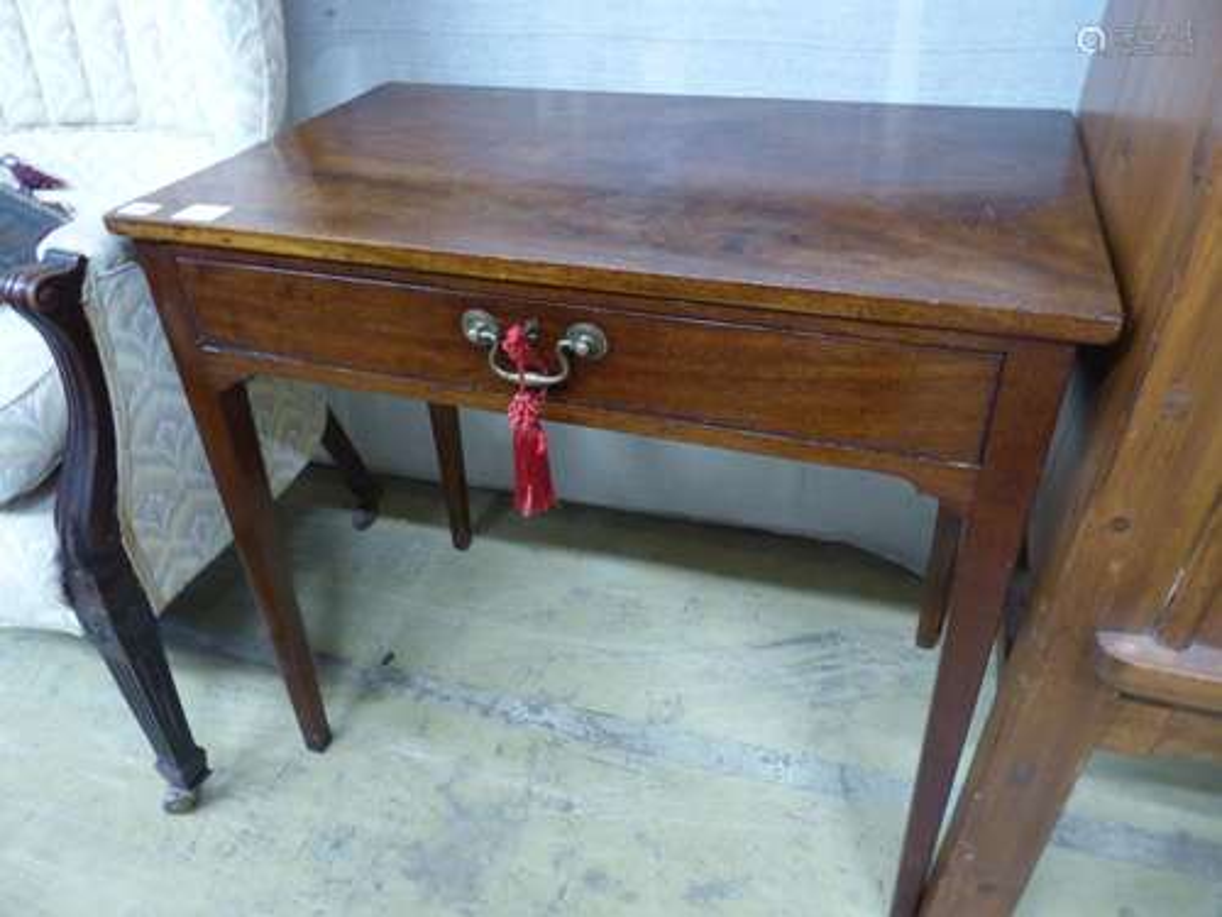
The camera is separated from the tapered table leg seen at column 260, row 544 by 1.280 m.
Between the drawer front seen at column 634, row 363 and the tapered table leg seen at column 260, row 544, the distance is 0.500 m.
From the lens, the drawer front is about 0.981 m away.
